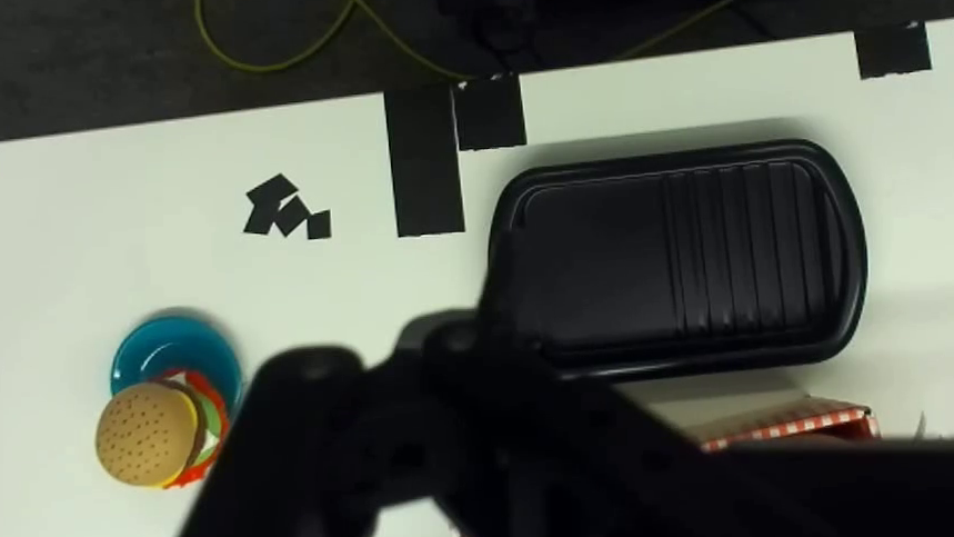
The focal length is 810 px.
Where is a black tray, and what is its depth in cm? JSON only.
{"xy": [685, 270], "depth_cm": 58.4}
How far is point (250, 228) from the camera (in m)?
0.605
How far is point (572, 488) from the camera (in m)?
0.086
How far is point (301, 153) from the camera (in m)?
0.602
